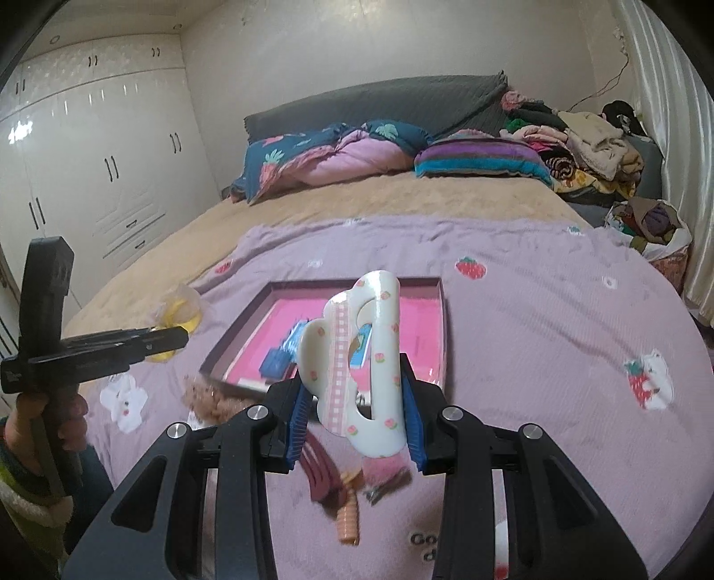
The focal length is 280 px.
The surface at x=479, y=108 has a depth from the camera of 146.9 cm.
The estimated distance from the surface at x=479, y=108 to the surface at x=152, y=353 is 215.5 cm.
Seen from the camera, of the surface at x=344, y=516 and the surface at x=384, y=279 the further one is the surface at x=344, y=516.
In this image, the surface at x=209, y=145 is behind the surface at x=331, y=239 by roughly 167.3 cm.
